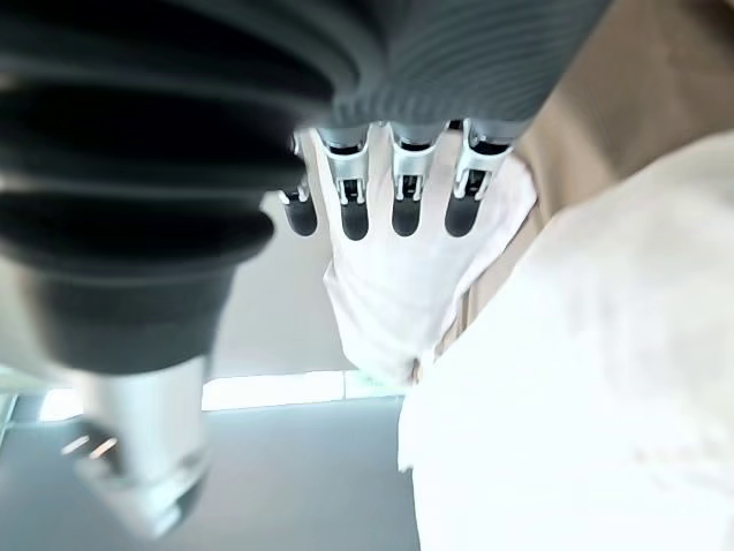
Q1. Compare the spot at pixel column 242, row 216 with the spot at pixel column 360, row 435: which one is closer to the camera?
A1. spot at pixel column 242, row 216

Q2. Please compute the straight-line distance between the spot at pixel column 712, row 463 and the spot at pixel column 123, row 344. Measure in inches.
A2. 9

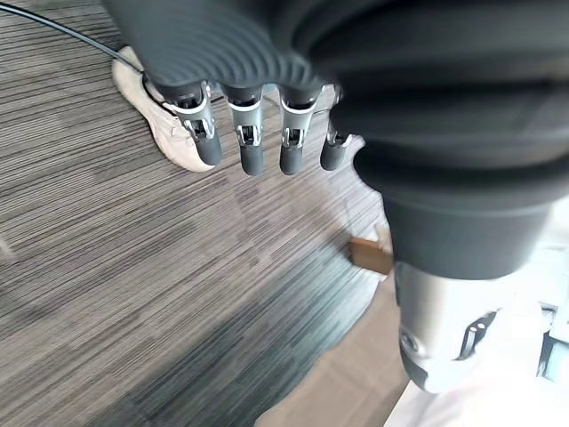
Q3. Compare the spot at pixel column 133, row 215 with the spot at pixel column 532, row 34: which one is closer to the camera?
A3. spot at pixel column 532, row 34

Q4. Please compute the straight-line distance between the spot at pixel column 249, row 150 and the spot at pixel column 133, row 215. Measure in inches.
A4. 19

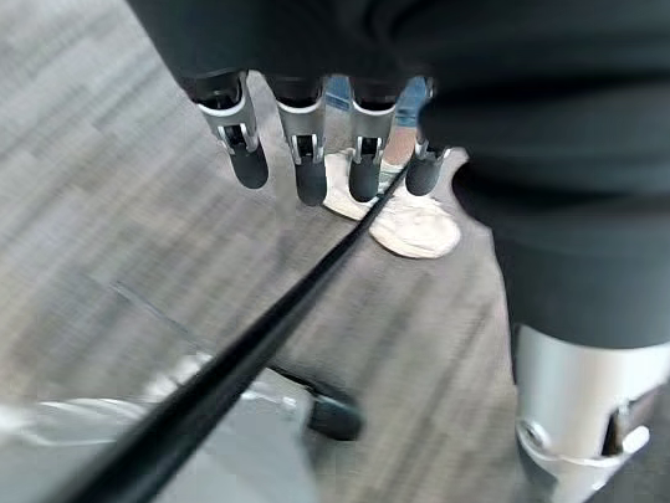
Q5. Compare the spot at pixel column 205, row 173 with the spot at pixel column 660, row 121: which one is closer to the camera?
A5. spot at pixel column 660, row 121

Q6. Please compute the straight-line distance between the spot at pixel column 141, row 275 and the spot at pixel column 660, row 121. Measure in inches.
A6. 25

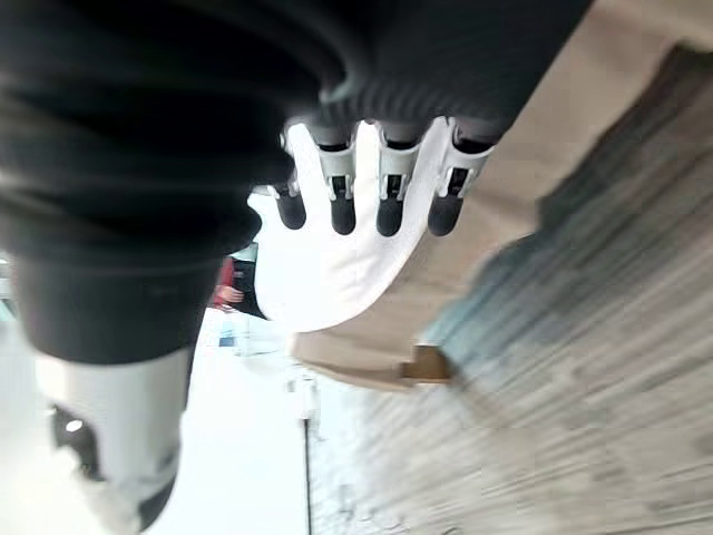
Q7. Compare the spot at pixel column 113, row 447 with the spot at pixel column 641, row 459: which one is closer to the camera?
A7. spot at pixel column 113, row 447

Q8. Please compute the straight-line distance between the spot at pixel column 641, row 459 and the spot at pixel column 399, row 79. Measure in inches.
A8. 32

